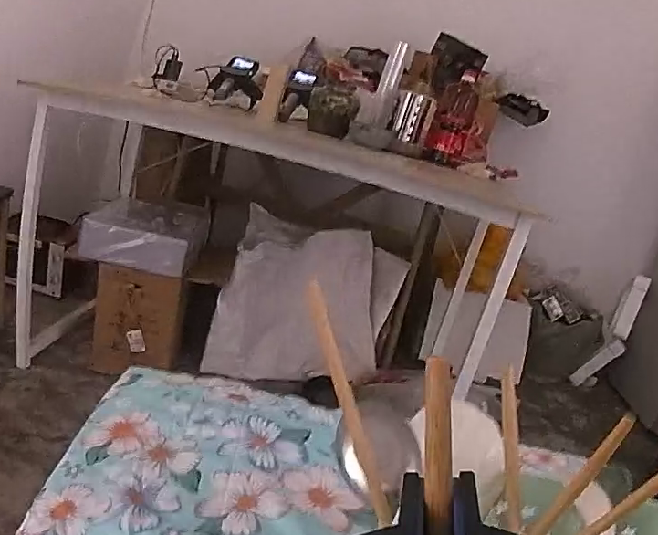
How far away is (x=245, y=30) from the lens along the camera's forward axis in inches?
89.69

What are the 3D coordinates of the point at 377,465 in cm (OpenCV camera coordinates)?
(2.4, 10.4, 28.4)

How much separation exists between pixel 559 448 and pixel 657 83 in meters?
1.633

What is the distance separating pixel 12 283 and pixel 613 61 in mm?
2484

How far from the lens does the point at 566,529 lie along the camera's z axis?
0.240 m

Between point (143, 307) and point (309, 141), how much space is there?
0.617 m

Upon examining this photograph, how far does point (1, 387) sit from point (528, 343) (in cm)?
178.4

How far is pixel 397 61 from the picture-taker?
1.520 m

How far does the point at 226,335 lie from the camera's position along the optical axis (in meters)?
1.548

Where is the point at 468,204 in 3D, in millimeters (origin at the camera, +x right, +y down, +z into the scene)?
(267, -125, 1065)

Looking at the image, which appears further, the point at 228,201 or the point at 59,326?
the point at 228,201

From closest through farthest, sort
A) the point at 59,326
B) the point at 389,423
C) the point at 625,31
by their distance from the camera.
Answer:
the point at 389,423, the point at 59,326, the point at 625,31

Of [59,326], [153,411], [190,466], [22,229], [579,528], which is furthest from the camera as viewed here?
[59,326]

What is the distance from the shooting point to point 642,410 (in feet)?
6.371

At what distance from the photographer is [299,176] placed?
2201mm

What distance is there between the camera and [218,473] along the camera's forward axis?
41.4 cm

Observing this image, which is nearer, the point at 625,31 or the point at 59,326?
the point at 59,326

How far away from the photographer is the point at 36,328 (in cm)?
154.0

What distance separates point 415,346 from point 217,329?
0.727m

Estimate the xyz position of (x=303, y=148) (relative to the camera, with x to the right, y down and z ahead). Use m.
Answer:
(-0.055, -0.234, 1.092)

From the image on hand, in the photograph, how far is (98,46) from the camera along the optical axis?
2089 mm

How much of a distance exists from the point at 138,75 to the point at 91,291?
1.102 metres

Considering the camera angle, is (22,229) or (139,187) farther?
(139,187)
